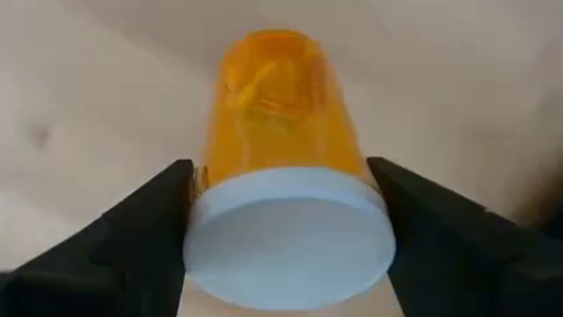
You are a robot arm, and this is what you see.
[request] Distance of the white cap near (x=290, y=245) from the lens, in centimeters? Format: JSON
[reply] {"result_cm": 8.2}
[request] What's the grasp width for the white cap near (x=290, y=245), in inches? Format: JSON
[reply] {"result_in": 1.6}
